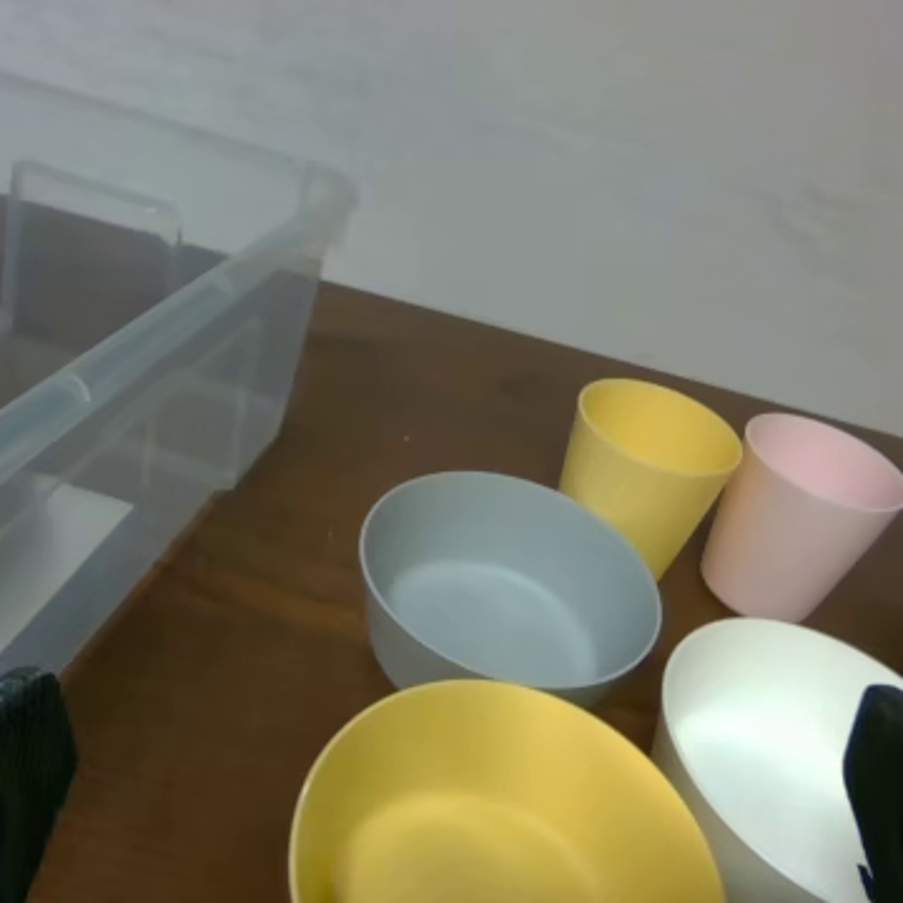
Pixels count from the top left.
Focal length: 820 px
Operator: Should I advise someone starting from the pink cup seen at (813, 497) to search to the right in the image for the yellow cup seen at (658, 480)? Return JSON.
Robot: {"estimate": "no"}
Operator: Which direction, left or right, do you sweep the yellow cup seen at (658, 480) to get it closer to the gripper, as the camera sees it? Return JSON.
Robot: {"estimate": "left"}
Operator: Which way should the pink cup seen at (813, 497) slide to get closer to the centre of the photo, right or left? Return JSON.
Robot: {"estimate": "left"}
